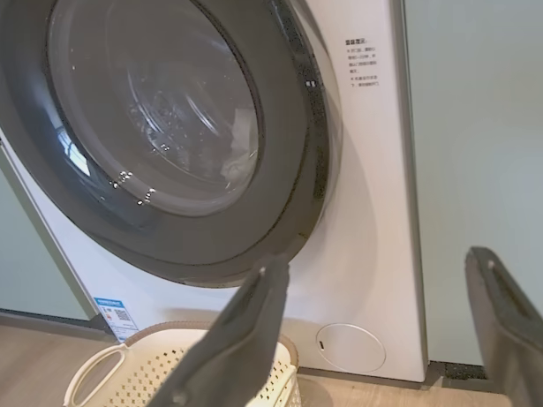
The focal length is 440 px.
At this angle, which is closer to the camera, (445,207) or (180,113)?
(445,207)

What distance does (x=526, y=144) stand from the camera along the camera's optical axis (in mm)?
390

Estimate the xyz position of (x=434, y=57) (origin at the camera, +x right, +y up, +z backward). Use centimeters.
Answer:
(15.3, 14.0, -39.1)

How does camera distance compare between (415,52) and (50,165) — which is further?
(50,165)

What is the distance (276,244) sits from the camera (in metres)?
0.540

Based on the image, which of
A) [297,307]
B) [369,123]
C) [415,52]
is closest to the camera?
[415,52]

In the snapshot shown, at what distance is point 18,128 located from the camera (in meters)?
0.653

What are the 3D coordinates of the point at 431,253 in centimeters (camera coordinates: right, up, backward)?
(19.4, -6.4, -50.4)

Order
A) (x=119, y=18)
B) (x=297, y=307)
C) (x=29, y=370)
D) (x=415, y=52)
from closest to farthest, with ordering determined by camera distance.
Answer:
(x=415, y=52)
(x=119, y=18)
(x=297, y=307)
(x=29, y=370)

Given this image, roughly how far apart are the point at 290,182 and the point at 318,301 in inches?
8.84

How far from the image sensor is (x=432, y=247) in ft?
1.638

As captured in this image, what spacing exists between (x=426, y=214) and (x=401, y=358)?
0.877 ft

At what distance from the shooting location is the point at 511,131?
1.285 feet

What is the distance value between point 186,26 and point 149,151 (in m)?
0.199

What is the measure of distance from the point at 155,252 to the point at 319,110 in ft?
1.131

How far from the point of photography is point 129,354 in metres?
0.721

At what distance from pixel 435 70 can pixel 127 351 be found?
60.7 cm

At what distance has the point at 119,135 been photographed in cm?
66.1

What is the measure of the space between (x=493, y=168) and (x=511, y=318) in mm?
396

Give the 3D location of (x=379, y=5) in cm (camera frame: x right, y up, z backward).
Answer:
(9.8, 18.3, -38.9)

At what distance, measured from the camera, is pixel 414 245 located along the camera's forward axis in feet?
1.684

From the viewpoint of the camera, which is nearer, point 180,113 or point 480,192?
point 480,192

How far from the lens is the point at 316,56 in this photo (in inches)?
17.71
